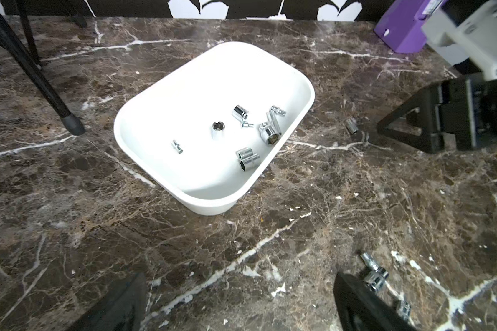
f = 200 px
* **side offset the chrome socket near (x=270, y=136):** 0.04 meters to the right.
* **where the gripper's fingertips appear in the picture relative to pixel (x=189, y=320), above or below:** Above.
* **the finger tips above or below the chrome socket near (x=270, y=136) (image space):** Below.
